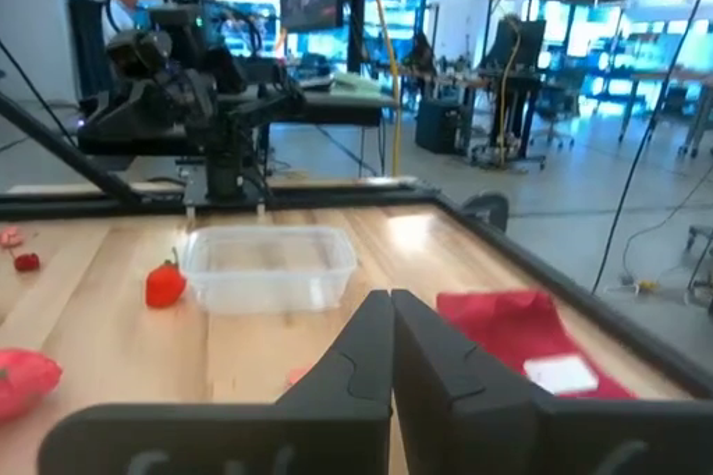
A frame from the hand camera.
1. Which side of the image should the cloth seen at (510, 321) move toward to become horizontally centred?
left
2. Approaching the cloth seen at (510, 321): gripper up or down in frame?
down
